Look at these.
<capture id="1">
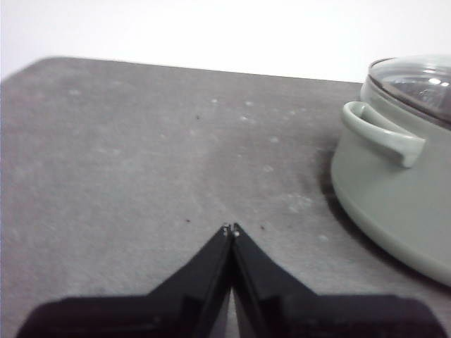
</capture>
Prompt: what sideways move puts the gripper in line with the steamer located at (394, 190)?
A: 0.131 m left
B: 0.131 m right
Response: B: 0.131 m right

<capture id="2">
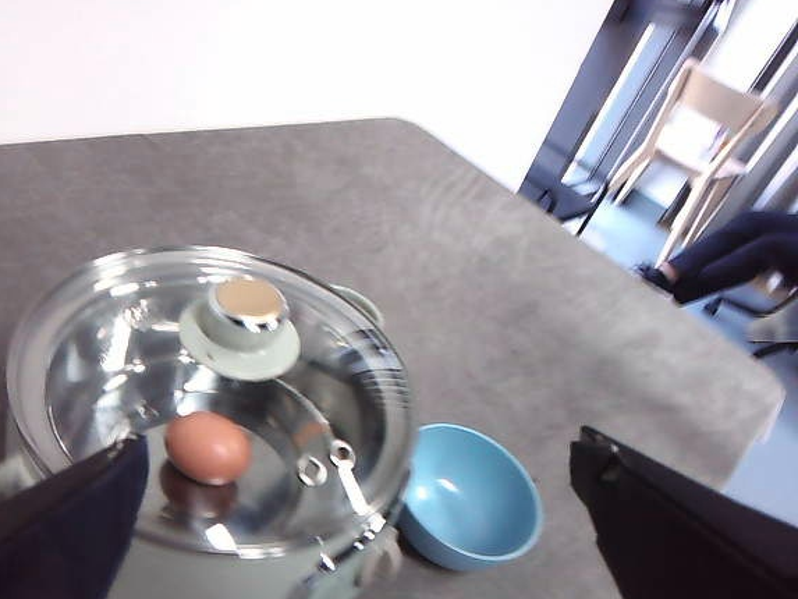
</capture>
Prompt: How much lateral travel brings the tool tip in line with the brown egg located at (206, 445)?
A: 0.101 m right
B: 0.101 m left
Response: B: 0.101 m left

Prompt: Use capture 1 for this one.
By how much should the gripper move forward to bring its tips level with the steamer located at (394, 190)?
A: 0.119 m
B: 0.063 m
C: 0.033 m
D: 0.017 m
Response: A: 0.119 m

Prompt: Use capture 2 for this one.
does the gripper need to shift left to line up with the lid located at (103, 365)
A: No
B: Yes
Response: B: Yes

